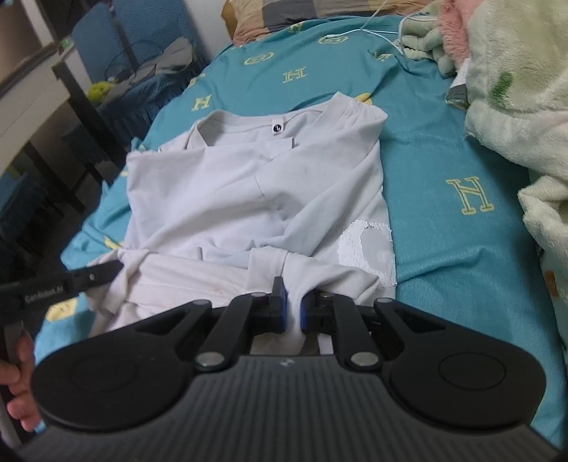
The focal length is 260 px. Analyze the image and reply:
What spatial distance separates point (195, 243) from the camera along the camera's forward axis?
19.6 centimetres

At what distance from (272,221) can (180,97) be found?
1.736ft

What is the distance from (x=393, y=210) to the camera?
0.217m

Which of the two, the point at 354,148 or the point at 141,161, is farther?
the point at 141,161

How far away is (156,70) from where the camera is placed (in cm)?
77.1

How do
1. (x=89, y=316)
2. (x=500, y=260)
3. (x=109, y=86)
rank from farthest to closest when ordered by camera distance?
(x=109, y=86) > (x=89, y=316) > (x=500, y=260)

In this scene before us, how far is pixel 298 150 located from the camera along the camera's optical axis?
8.30 inches

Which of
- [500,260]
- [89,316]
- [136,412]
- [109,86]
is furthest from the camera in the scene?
[109,86]

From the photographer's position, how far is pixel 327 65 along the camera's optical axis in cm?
42.0

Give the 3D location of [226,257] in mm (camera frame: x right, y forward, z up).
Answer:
(-44, 180, -25)

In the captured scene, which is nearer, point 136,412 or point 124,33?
point 136,412

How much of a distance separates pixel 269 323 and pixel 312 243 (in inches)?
3.33

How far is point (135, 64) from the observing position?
0.974m

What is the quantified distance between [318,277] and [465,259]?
0.137 metres

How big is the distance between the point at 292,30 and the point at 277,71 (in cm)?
28.0

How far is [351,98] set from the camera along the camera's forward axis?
11.02 inches

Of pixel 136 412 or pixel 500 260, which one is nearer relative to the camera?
pixel 136 412

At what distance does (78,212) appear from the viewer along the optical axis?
1.197 meters

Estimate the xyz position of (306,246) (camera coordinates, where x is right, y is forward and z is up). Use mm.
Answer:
(11, 166, -16)

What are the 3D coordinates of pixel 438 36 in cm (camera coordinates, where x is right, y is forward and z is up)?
(25.5, 31.2, 31.5)

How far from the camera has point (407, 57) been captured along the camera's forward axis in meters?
0.422

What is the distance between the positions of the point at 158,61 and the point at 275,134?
946 millimetres

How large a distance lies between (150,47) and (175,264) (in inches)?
51.07
